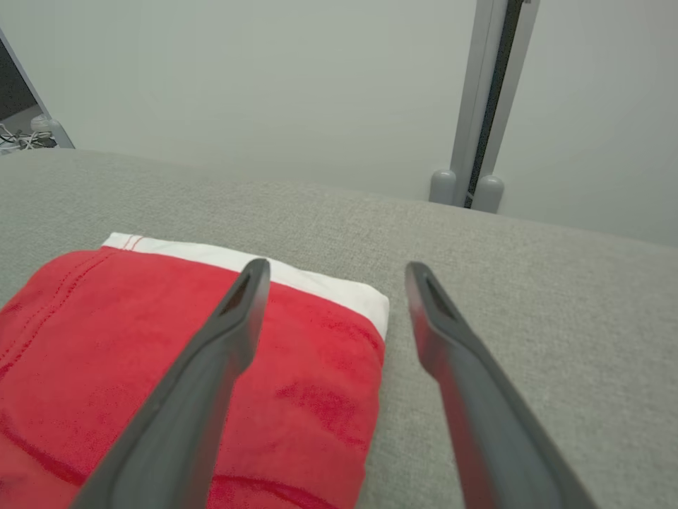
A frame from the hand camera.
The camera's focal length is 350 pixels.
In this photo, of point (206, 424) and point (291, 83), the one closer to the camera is point (206, 424).
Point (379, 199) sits 32cm from the camera.
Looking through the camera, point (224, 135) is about 68cm away.
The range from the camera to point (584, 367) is 17cm.
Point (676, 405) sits 15cm from the camera.
